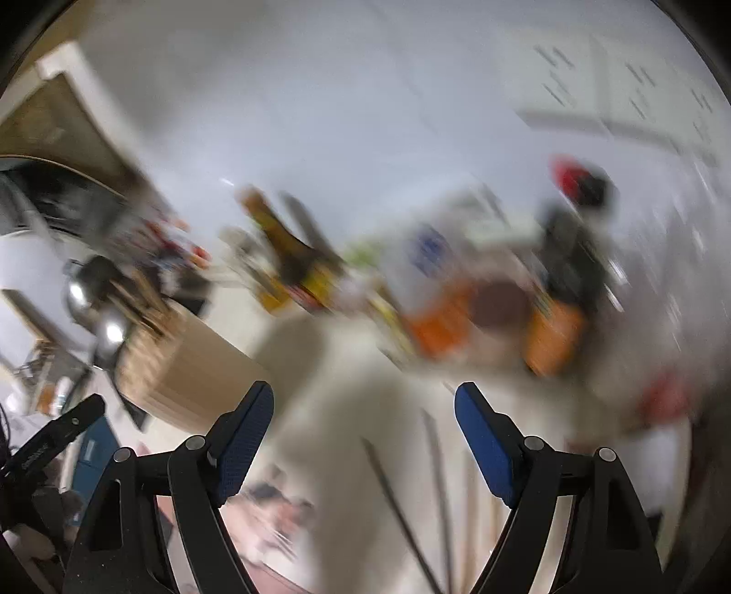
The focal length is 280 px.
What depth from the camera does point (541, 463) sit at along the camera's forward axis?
0.060m

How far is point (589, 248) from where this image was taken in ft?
0.534

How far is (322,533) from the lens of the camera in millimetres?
266

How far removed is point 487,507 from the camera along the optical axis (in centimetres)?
23.1

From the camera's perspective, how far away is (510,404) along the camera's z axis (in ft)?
0.958

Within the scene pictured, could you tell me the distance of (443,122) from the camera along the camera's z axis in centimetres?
22.5

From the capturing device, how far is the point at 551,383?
281 millimetres

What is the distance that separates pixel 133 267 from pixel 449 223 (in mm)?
1325

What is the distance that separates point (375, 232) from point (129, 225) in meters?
0.820

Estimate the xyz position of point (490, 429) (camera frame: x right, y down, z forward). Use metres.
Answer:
(0.040, 0.039, 0.079)

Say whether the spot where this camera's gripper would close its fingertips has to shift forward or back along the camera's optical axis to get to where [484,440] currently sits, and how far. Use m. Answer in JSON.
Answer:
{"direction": "back", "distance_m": 0.047}

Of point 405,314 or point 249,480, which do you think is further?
point 249,480

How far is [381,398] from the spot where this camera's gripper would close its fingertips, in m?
0.243

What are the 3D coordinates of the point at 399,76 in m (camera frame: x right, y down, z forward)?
(0.030, -0.215, 0.198)

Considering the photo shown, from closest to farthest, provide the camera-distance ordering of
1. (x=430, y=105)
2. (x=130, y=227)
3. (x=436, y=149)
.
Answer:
1. (x=430, y=105)
2. (x=436, y=149)
3. (x=130, y=227)

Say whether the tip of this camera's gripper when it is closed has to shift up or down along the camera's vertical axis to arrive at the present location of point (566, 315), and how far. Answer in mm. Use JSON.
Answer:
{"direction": "up", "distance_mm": 30}

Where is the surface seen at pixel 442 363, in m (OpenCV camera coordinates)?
(0.097, 0.072, 0.349)

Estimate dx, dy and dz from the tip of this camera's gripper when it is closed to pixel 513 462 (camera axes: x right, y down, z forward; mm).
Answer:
(41, 7, -65)

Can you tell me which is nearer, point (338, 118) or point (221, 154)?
point (338, 118)

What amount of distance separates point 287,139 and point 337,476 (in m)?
0.422

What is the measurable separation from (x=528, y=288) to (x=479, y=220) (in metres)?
0.090

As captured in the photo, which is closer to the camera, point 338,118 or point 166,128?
point 338,118

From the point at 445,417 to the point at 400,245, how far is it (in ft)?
0.687

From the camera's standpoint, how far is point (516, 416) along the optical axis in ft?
0.919

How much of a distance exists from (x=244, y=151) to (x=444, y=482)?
1.602 ft

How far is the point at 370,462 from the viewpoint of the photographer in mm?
309

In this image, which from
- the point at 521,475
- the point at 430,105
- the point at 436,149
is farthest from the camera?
the point at 436,149
